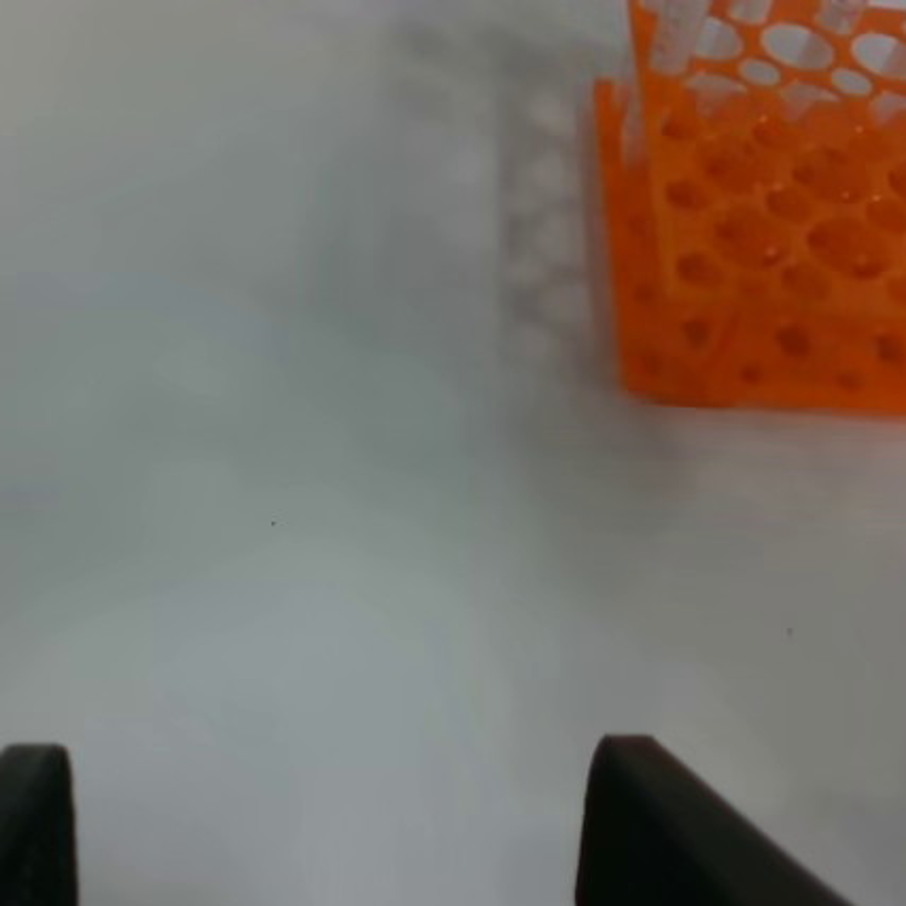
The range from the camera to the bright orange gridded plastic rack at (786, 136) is 47.8cm.
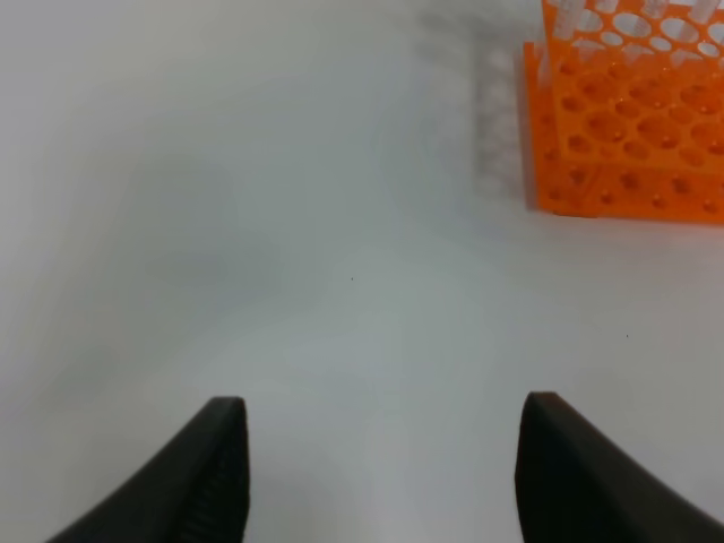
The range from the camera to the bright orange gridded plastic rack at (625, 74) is 47.8cm.
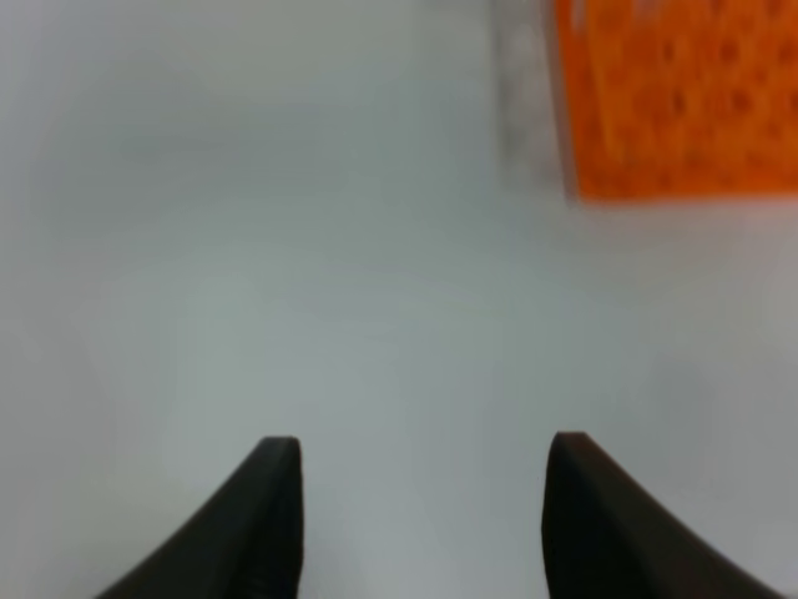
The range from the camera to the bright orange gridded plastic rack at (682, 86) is 37.8cm.
